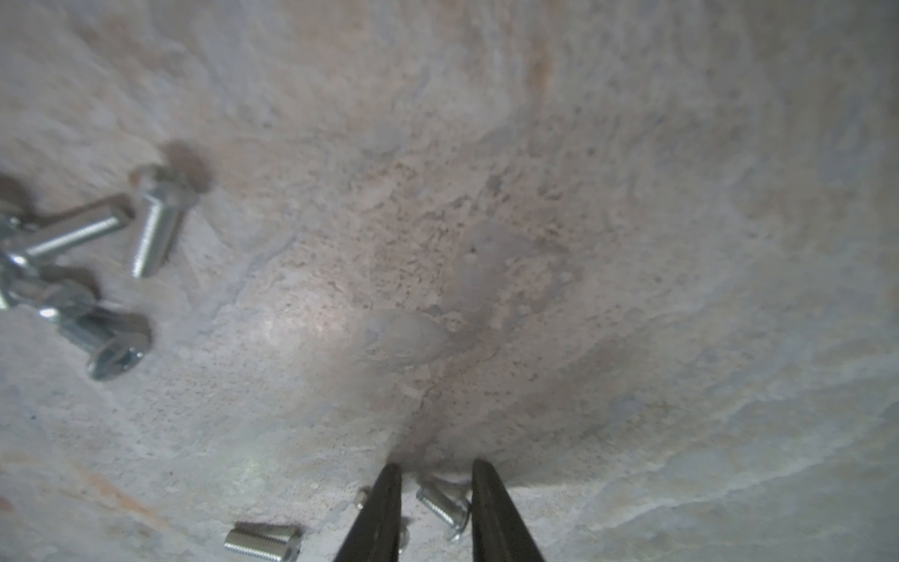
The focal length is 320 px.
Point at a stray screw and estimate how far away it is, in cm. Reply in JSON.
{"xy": [447, 508], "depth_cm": 9.9}
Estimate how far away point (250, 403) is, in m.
0.085
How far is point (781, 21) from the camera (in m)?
0.052
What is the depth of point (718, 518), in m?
0.103
